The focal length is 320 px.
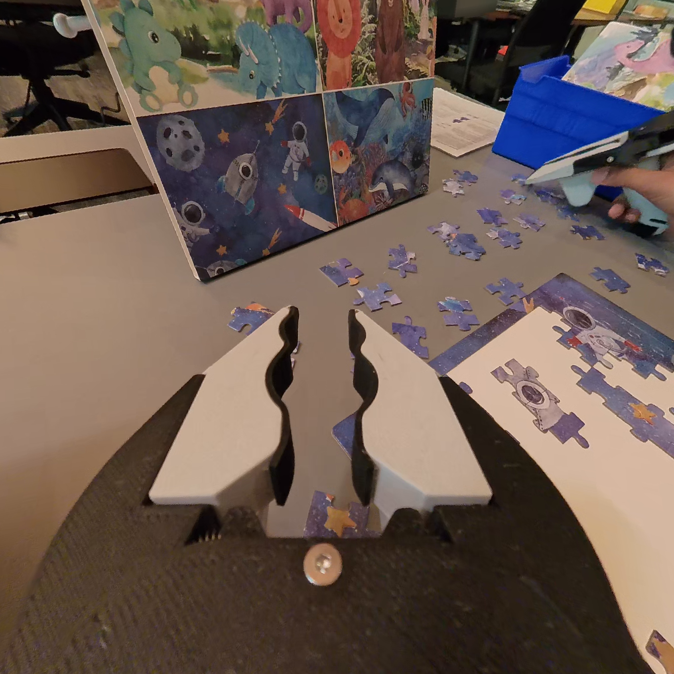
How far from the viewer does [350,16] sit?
0.867 feet

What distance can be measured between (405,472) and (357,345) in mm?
63

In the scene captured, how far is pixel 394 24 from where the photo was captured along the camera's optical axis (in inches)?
11.51

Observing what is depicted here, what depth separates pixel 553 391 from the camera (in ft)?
0.785

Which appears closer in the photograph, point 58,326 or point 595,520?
point 595,520

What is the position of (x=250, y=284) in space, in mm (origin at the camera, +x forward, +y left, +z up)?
(267, 73, 43)

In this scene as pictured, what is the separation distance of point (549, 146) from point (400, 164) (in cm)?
27.3

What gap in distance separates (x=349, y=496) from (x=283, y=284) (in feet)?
0.566

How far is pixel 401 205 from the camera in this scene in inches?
15.11

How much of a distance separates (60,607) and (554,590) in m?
0.076

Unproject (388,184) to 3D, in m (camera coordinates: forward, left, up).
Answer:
(0.357, -0.055, 0.164)

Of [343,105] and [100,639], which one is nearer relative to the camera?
[100,639]

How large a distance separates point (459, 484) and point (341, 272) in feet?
0.799

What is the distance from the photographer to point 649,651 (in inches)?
5.88

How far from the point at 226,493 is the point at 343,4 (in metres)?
0.349

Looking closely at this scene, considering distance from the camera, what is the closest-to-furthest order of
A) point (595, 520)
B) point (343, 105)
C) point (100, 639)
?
1. point (100, 639)
2. point (595, 520)
3. point (343, 105)

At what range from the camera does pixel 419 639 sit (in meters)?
0.042

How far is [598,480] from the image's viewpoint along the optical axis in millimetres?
200

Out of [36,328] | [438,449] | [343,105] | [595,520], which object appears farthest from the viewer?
[343,105]

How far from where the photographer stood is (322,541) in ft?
0.171

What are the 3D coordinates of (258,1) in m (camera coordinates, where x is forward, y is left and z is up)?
(0.219, 0.053, 0.222)

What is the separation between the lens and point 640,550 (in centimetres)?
17.7

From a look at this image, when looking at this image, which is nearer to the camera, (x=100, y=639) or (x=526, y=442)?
(x=100, y=639)
